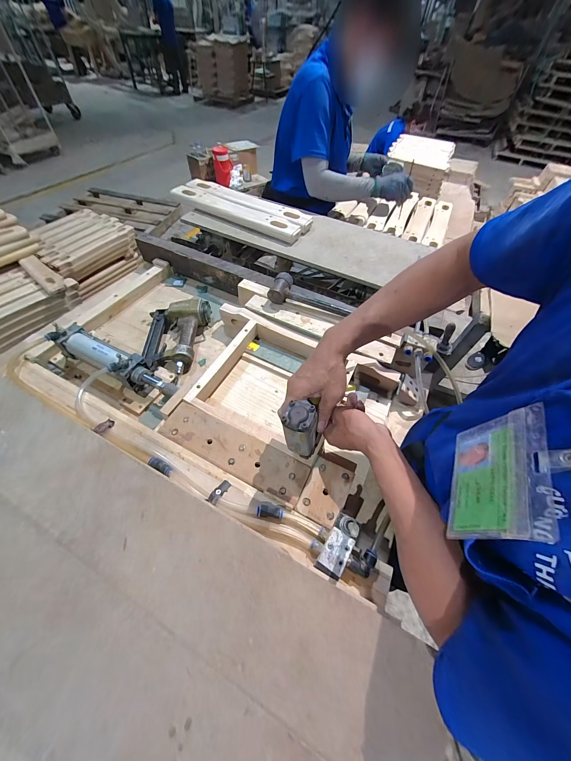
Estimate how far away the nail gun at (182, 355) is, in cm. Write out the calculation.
Opposite edges: (178, 300), (178, 375)
Actual span ~ 19.2 cm
Span in the image = 375 - 300 = 75 px
Focal length ~ 270 px
Distance from the camera = focal length * actual span / span in the image = 270 * 19.2 / 75 = 69.1 cm
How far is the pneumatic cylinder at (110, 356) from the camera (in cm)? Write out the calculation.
Opposite edges: (55, 330), (174, 393)
Actual span ~ 30.5 cm
Span in the image = sqrt((174 - 55)**2 + (393 - 330)**2) = 135 px
Distance from the camera = focal length * actual span / span in the image = 270 * 30.5 / 135 = 61.0 cm
